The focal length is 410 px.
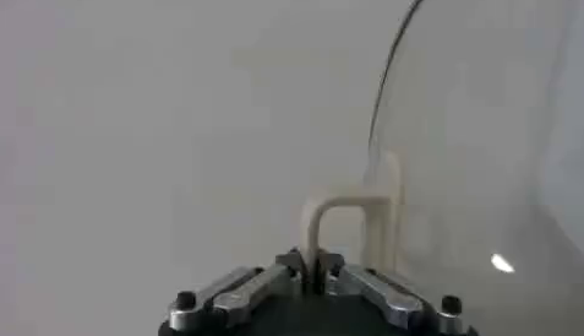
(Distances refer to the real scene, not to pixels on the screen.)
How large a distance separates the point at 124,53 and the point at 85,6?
0.076 meters

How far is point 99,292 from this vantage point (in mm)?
509

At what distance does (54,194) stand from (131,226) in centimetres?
10.6

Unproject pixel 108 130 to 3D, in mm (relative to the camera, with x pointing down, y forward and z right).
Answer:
(-46, 495, -227)

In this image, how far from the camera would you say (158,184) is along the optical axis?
1.631 ft

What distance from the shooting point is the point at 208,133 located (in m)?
0.489

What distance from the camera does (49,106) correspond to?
49.5 centimetres

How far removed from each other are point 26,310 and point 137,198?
0.207 meters

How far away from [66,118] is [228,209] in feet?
0.759

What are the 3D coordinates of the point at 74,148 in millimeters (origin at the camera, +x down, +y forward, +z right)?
(-24, 498, -272)

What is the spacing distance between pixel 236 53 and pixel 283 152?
0.131 m

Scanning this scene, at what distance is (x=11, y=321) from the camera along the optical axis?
514mm

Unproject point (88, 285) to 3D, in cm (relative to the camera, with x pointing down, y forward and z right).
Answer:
(14.7, 50.8, -25.6)

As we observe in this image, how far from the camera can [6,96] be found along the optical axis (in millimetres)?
497

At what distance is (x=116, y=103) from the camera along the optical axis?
492 mm

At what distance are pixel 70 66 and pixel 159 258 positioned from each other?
26.2cm

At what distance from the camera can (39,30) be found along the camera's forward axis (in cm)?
49.1

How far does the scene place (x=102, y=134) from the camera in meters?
0.495
